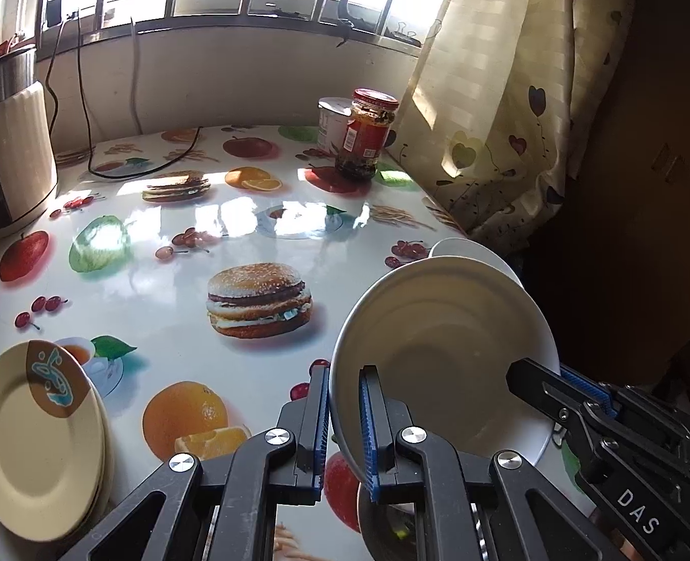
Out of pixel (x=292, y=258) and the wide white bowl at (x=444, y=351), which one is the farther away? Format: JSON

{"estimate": "pixel (x=292, y=258)"}

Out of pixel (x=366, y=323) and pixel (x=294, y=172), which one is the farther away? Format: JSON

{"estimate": "pixel (x=294, y=172)"}

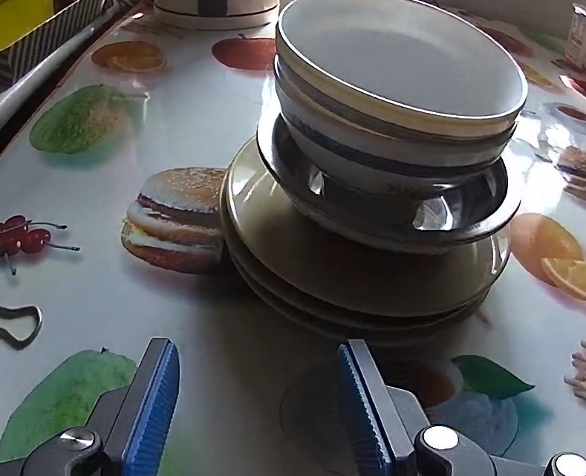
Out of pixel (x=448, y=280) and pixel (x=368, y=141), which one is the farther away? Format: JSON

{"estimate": "pixel (x=448, y=280)"}

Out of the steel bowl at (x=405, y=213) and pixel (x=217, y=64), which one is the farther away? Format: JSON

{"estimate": "pixel (x=217, y=64)"}

